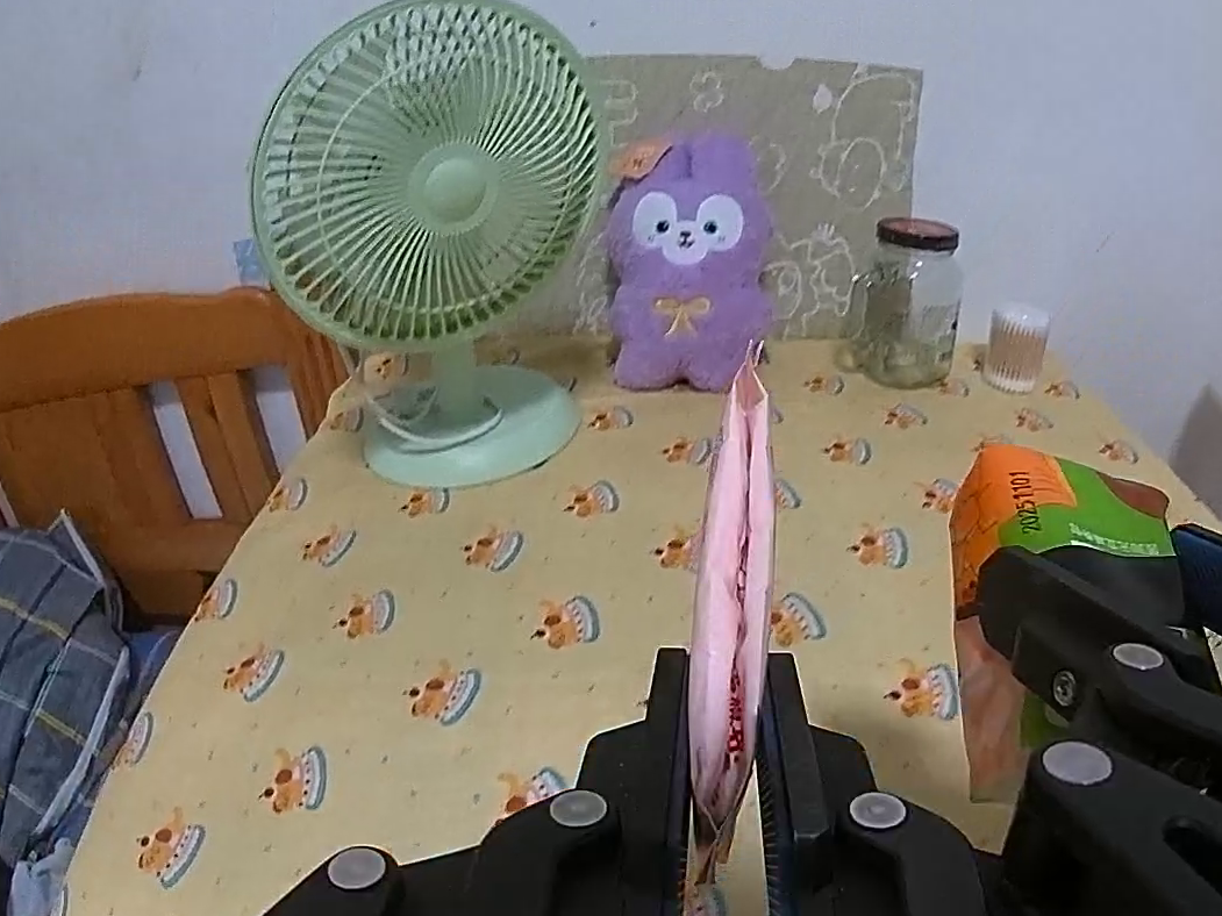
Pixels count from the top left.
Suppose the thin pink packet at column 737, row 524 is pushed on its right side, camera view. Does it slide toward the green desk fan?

yes

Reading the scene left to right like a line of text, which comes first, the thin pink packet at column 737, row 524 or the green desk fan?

the green desk fan

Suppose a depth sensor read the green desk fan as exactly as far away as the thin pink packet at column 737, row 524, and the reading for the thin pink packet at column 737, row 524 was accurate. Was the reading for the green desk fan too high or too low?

too low

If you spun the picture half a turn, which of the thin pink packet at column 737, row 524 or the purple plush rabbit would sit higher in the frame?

the thin pink packet

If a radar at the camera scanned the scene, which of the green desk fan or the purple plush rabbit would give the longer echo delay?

the purple plush rabbit

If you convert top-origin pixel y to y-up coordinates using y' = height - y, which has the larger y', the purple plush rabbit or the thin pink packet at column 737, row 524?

the purple plush rabbit

